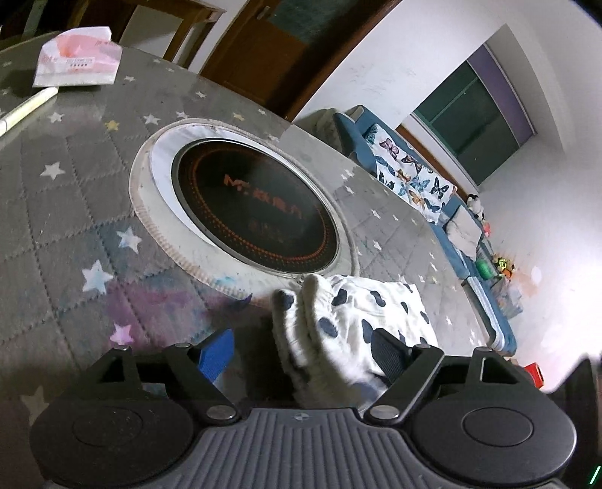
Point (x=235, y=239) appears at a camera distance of 0.260 m.
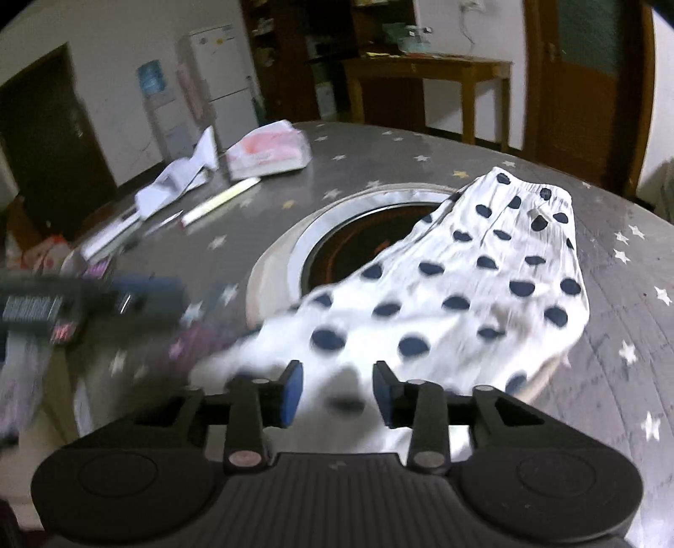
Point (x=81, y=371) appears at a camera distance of 0.243 m.
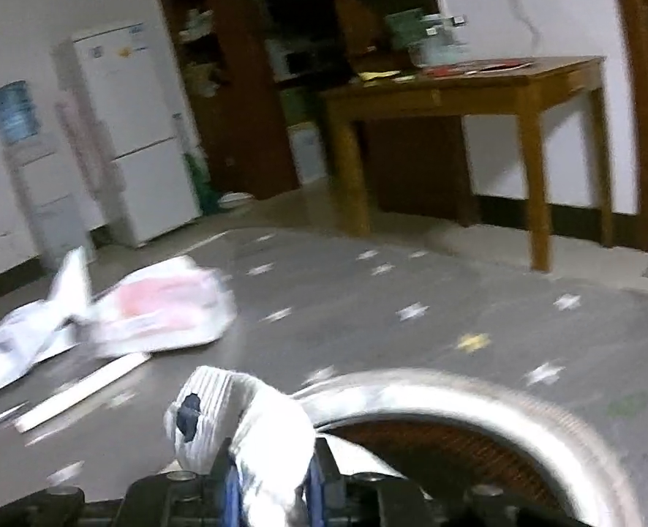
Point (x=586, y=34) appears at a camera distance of 1.753 m.
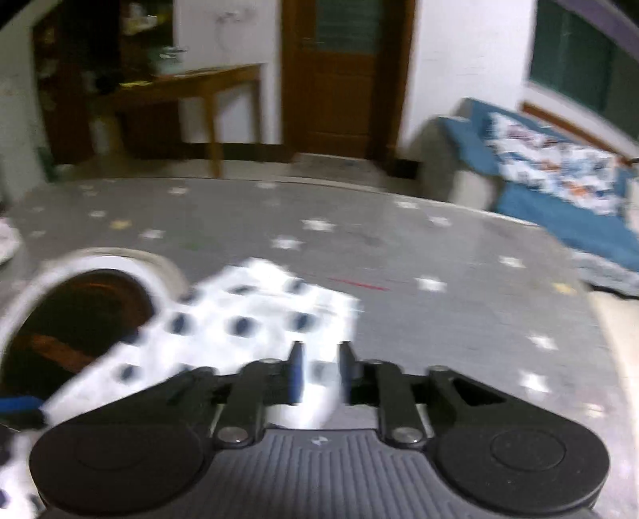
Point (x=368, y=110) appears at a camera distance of 1.860 m.
